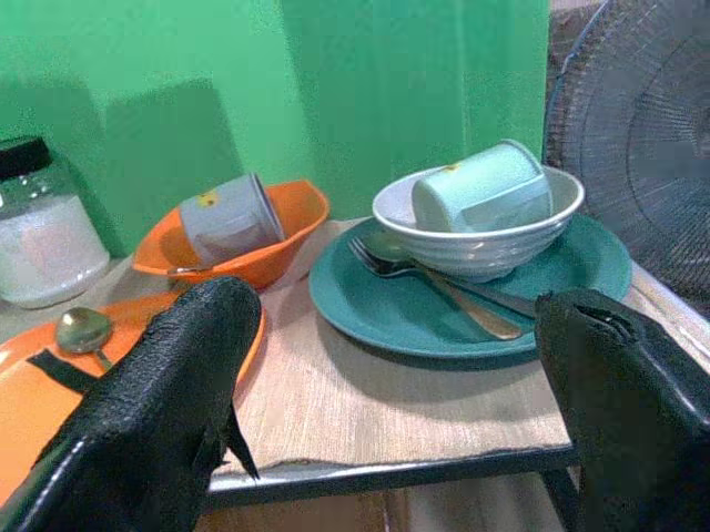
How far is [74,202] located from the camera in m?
0.470

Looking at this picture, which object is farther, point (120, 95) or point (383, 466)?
point (120, 95)

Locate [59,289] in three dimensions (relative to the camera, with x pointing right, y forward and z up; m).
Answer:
(-0.303, 0.454, -0.023)

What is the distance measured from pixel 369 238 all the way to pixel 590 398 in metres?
0.330

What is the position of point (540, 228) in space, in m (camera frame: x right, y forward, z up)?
(0.116, 0.284, 0.024)

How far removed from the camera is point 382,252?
38.3 centimetres

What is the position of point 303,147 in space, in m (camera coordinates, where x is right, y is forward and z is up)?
(-0.058, 0.483, 0.127)

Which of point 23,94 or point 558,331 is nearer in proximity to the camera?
point 558,331

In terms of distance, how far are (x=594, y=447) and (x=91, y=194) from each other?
1.836 feet

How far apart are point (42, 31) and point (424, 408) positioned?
499 millimetres

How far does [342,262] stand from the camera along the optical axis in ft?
1.233

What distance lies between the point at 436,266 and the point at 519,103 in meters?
0.247

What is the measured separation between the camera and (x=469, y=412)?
0.245 m

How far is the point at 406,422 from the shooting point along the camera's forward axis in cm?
24.8

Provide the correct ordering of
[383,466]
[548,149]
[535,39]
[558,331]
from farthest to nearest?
1. [548,149]
2. [535,39]
3. [383,466]
4. [558,331]

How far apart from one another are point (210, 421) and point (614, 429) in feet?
0.216

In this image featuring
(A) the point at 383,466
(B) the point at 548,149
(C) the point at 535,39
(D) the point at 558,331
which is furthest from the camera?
(B) the point at 548,149

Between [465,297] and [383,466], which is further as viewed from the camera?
[465,297]

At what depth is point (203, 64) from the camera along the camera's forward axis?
0.449 meters

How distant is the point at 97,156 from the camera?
1.601ft

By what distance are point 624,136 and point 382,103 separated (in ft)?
1.025

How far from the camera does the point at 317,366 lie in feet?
0.986

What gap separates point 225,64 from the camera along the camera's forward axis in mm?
449
